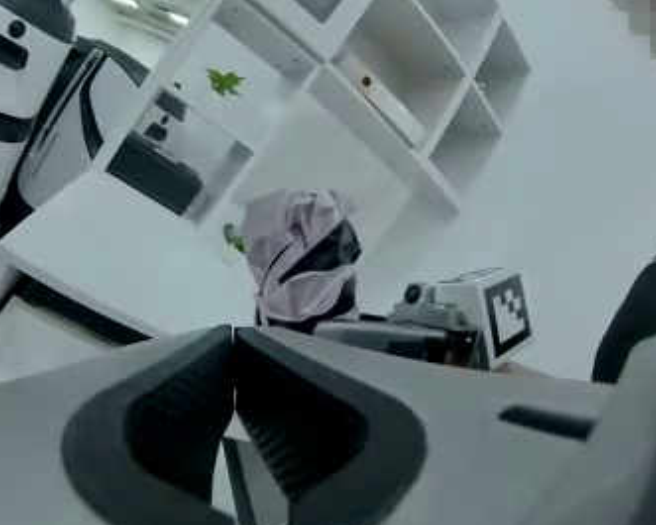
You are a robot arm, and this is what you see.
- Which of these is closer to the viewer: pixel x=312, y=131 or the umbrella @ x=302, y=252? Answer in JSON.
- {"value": "umbrella @ x=302, y=252"}
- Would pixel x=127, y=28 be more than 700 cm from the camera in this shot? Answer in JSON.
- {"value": false}
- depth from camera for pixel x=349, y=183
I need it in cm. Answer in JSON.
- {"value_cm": 118.6}
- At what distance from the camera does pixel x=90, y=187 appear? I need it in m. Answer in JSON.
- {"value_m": 0.413}
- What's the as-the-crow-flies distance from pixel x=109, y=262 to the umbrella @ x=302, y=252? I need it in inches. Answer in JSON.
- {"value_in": 11.3}
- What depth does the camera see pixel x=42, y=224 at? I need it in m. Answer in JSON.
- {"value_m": 0.257}
